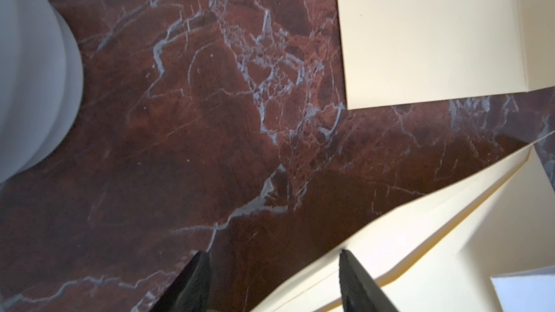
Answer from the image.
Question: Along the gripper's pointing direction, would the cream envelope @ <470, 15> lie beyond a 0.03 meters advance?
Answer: yes

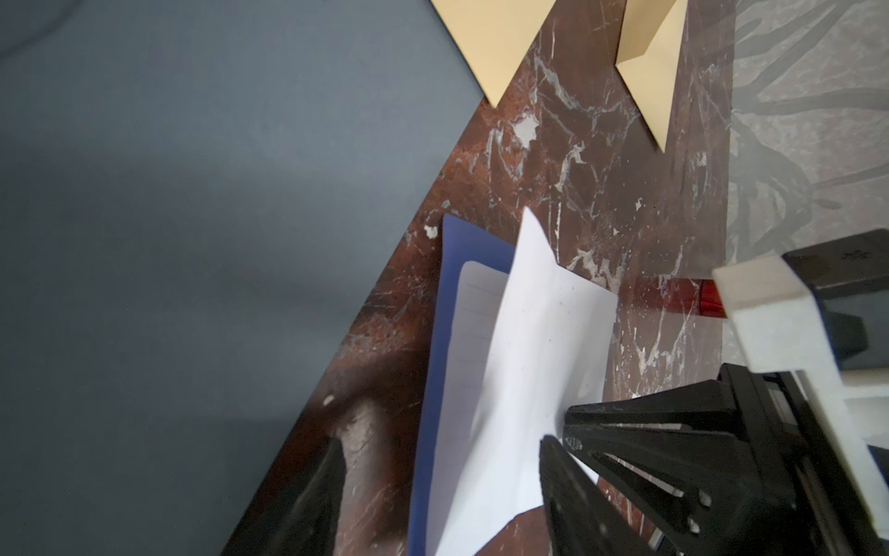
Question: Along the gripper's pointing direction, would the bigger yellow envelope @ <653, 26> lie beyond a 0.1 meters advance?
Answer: yes

